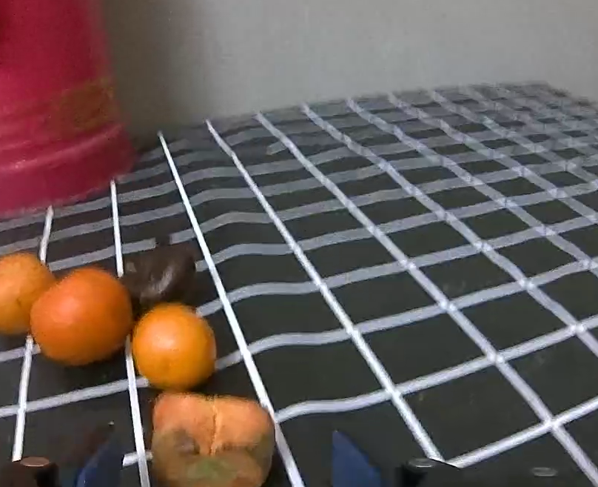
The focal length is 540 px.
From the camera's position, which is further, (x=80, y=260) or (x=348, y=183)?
(x=348, y=183)

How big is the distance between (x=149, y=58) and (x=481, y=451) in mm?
440

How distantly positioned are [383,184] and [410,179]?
2.1 centimetres

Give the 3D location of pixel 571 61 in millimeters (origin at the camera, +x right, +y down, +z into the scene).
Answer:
(360, -243, 637)

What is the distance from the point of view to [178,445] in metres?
0.14

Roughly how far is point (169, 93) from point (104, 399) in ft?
1.21

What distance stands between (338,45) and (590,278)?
37.0cm

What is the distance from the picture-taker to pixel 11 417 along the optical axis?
183 mm

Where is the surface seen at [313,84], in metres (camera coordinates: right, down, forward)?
(0.017, -0.159, 0.542)

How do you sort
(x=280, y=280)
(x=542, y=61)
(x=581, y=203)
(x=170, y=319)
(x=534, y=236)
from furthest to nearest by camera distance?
(x=542, y=61)
(x=581, y=203)
(x=534, y=236)
(x=280, y=280)
(x=170, y=319)

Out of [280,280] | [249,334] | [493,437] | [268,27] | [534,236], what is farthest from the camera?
[268,27]

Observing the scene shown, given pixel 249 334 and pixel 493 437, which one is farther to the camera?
pixel 249 334

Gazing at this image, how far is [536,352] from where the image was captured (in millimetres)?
206

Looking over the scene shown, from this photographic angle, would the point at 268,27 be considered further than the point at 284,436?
Yes

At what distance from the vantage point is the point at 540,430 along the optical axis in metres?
0.17

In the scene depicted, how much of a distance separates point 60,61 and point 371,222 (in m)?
0.23

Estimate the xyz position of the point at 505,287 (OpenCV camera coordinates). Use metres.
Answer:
(0.097, 0.018, 0.247)

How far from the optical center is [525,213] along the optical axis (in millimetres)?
314

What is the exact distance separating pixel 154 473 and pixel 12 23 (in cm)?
29.2

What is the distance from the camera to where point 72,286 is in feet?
0.65

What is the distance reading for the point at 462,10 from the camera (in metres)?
0.56

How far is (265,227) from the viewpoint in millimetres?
310

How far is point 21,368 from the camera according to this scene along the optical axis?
0.688 ft
